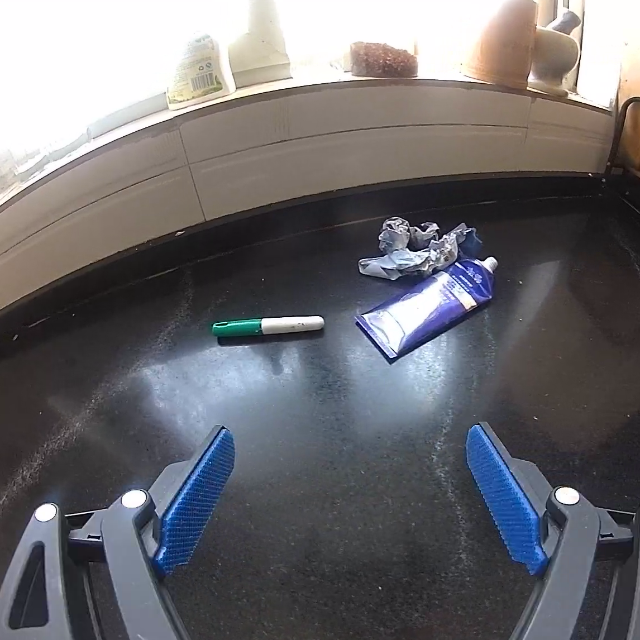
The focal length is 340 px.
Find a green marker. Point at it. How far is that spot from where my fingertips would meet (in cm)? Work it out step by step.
Where the fingertips would meet: at (346, 426), depth ≈ 13.1 cm
Green marker: at (257, 326), depth ≈ 28.4 cm
Forward = object depth - fingertip depth = 28.4 - 13.1 = 15.3 cm
Right of the fingertips ≈ -7.6 cm
Down from the fingertips ≈ -4.4 cm
Straight-line distance = √(forward² + right² + down²) = √(15.3² + (-7.6)² + (-4.4)²) = 17.6 cm
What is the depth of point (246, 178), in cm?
33.7
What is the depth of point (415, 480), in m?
0.209
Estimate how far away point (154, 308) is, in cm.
32.6
